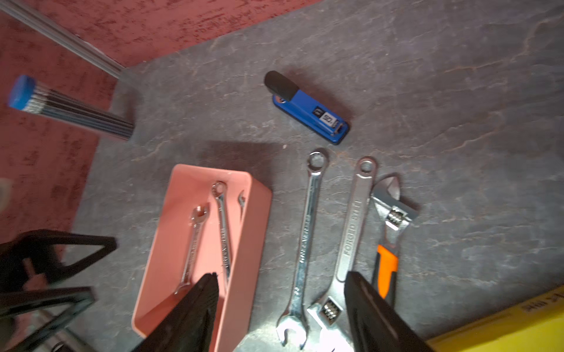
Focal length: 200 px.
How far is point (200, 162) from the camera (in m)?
0.426
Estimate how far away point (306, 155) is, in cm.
32.6
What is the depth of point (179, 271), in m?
0.348
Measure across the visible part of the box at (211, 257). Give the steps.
Physical size ≈ 17.2 cm
Opposite edges: (152, 244), (259, 269)
Apparent size = √((259 − 152)² + (269 − 244)²) = 110 px
